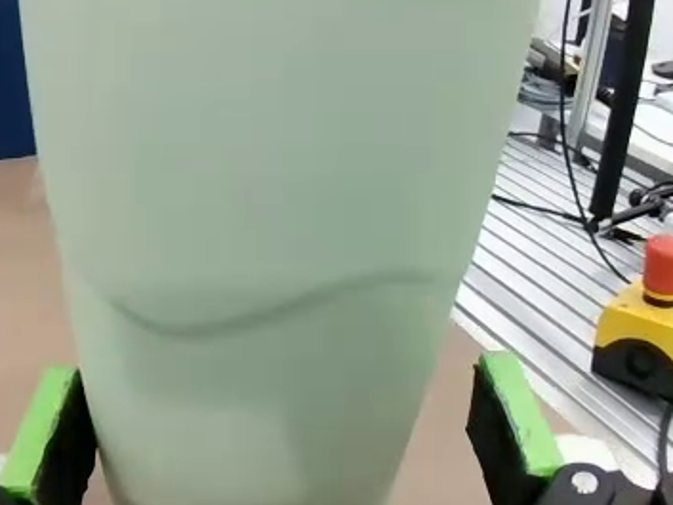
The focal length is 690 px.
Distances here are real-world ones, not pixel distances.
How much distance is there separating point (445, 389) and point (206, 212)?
187 millimetres

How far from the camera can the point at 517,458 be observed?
110 millimetres

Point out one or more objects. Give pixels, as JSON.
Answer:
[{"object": "green tumbler", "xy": [273, 269]}]

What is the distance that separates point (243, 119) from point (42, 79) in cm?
3.0

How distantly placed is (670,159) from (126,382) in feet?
2.659

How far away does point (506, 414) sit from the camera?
118mm

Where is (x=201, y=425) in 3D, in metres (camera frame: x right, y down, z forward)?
(-0.020, 0.026, 0.100)

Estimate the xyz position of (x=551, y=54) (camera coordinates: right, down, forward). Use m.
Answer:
(0.325, -0.288, 0.967)

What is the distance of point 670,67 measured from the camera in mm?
1222

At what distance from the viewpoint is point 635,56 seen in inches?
20.56

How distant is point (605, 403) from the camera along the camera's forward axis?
1.523ft

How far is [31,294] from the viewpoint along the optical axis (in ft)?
0.886

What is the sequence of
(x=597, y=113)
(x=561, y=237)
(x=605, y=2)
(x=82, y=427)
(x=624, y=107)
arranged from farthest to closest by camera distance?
(x=597, y=113), (x=605, y=2), (x=561, y=237), (x=624, y=107), (x=82, y=427)

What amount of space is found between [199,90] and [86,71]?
1.5 centimetres

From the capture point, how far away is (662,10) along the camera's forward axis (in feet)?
7.399

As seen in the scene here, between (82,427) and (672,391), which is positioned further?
(672,391)

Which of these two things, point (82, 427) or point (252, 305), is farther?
point (82, 427)

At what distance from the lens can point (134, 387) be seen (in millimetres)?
101
